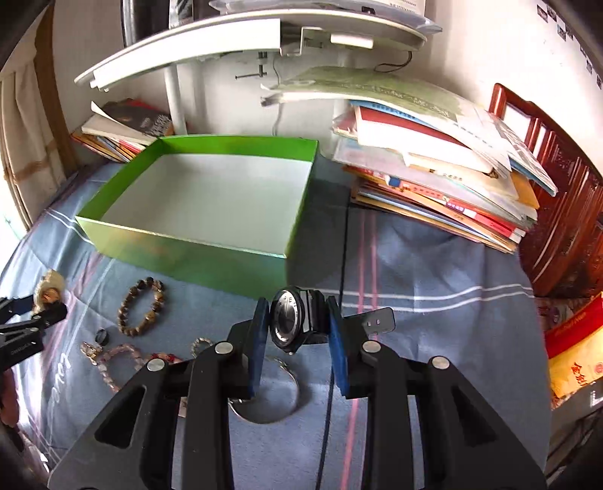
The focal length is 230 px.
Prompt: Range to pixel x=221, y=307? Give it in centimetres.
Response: It's roughly 20.8 cm from the lens.

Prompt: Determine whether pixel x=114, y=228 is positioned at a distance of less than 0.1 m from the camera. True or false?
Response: false

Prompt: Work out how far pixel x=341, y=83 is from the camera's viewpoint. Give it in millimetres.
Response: The camera is 197 mm from pixel x=341, y=83.

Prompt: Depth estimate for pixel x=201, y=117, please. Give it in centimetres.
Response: I'd estimate 45.9 cm.

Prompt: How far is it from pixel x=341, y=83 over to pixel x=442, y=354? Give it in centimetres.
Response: About 28.9 cm.

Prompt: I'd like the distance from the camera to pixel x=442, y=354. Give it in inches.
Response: Its depth is about 6.8 in.

